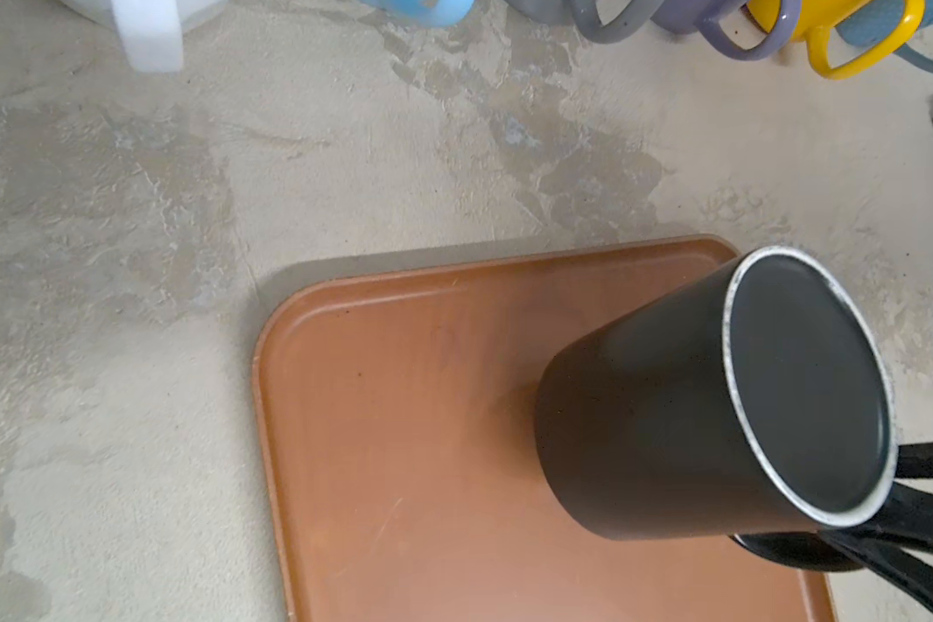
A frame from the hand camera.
If the camera had to face away from the black mug, which way would it rotate, left or right? left
Relative to the black mug, is steering to the right a move away from or toward it? toward
